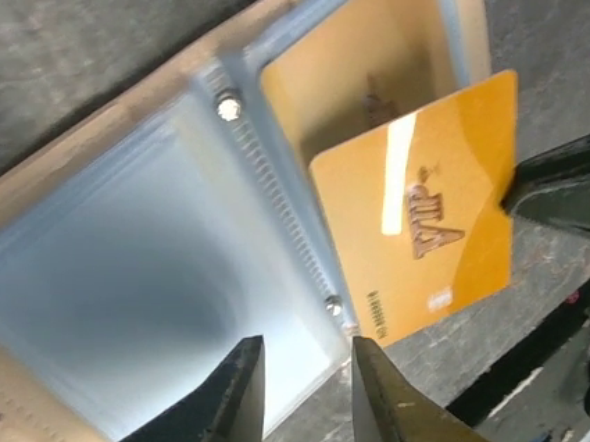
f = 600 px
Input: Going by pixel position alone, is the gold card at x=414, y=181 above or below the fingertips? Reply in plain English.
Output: In the picture, the gold card at x=414, y=181 is above the fingertips.
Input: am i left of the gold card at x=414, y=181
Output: Yes
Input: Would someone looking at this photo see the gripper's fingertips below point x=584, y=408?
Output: No.
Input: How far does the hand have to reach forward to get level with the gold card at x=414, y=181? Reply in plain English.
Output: Close to 3.5 centimetres.
